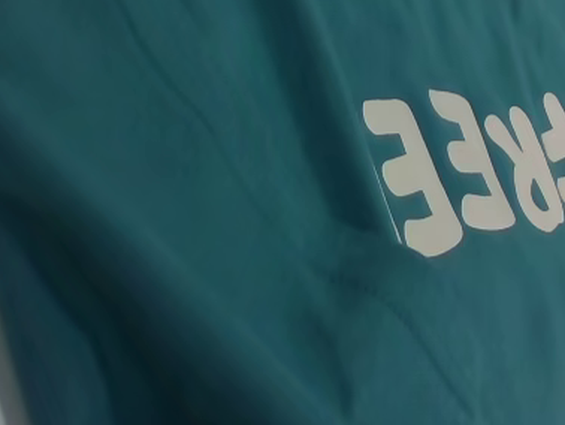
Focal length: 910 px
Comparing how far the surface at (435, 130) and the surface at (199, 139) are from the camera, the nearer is the surface at (199, 139).
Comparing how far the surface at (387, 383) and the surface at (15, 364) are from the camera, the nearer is the surface at (15, 364).
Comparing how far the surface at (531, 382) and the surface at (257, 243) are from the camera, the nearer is the surface at (257, 243).
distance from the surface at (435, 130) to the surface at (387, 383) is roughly 115 mm
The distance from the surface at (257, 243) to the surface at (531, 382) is 126 mm.
